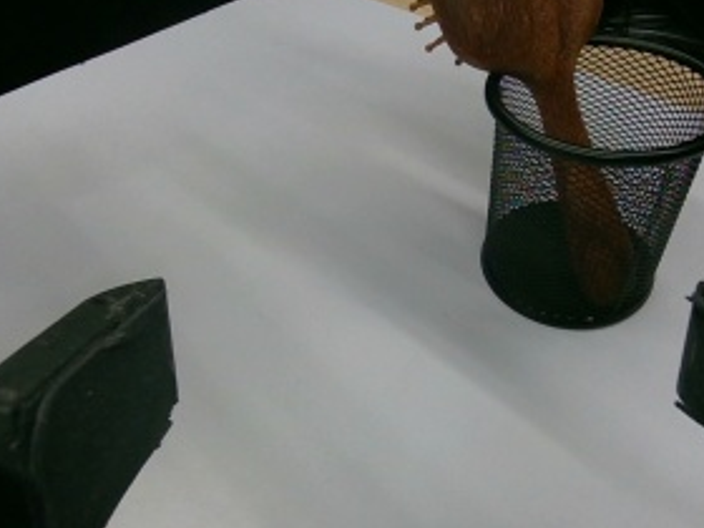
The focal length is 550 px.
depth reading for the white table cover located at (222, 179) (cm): 34.7
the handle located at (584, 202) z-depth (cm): 19.4
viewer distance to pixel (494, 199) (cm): 23.9
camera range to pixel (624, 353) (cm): 23.3
